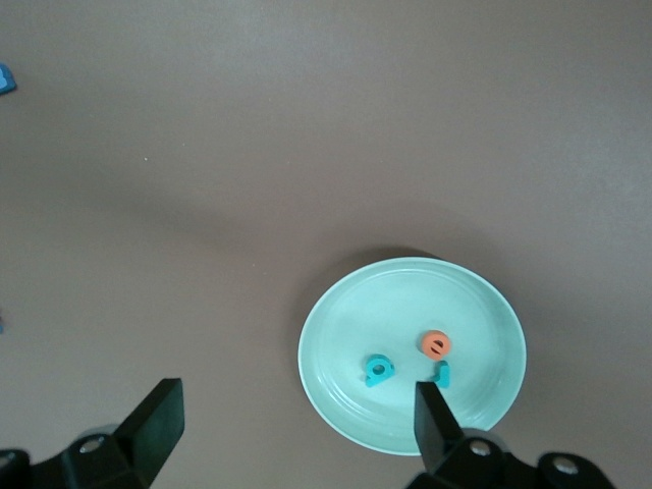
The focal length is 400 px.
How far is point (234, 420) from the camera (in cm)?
41.4
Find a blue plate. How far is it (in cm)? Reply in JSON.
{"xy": [379, 311], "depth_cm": 35.8}
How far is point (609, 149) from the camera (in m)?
0.308
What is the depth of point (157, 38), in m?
0.321
